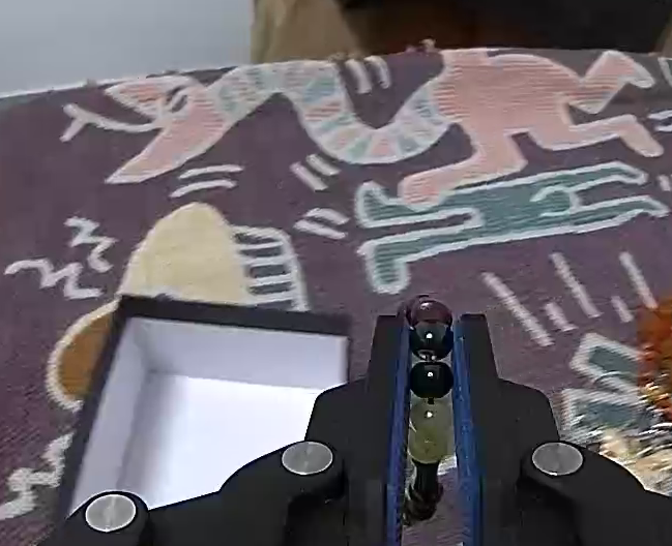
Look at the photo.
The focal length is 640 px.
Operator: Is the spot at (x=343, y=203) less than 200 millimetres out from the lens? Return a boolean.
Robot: false
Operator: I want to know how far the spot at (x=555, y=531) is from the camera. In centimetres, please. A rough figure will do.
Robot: 7 centimetres
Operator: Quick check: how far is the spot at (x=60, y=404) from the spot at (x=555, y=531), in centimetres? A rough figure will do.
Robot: 28 centimetres
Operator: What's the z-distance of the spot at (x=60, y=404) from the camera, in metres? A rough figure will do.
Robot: 0.30 metres
